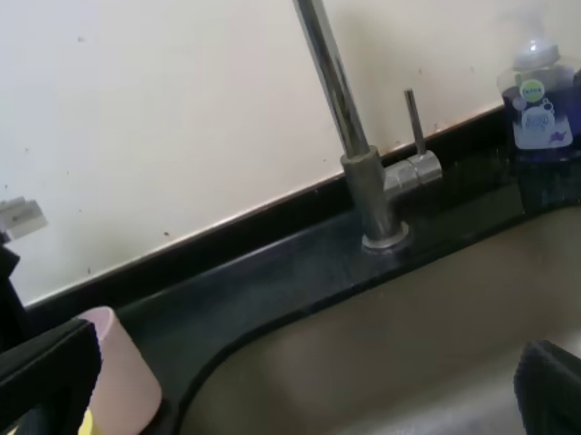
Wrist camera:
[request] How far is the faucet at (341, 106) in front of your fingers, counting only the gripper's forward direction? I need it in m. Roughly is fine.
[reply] 0.26
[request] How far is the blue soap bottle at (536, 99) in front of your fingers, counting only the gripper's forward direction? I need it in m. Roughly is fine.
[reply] 0.30
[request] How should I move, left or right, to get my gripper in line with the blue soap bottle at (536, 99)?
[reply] right
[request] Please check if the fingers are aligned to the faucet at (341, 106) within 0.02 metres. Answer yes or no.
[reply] No.
